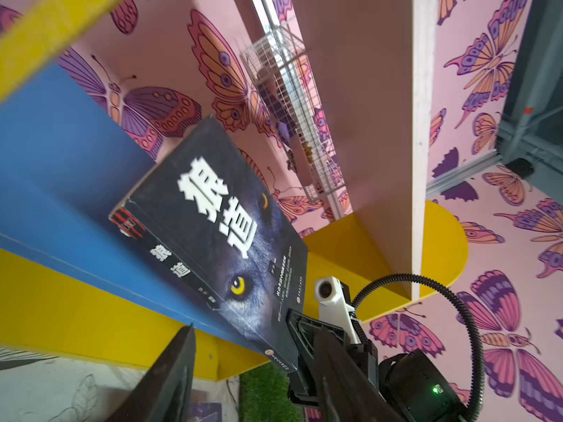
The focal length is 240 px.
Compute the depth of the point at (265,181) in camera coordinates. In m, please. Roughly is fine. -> Approximately 0.68 metres.
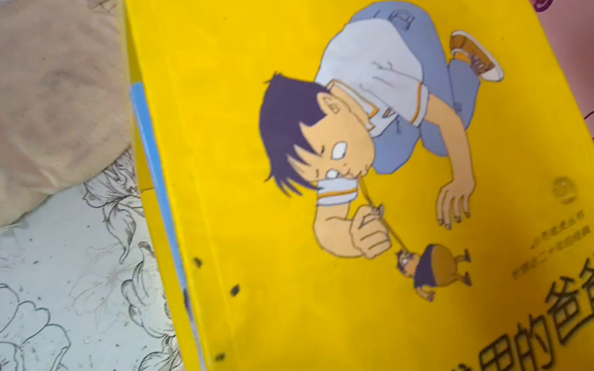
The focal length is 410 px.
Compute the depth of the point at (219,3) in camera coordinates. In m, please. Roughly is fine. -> Approximately 0.13 metres.
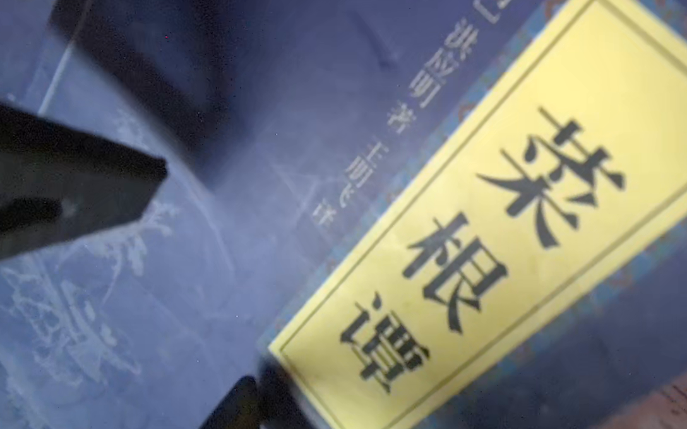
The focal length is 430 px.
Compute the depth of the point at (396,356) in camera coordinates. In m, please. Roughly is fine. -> Approximately 0.08 metres.
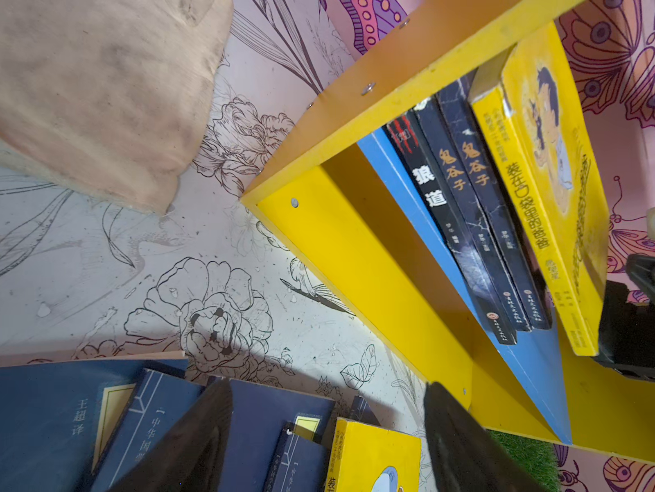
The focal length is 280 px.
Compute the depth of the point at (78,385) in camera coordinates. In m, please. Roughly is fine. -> Approximately 0.15 metres.
